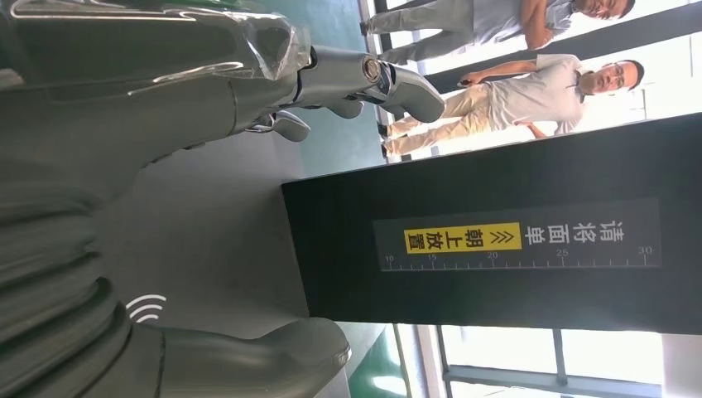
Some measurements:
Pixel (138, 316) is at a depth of 21 cm.
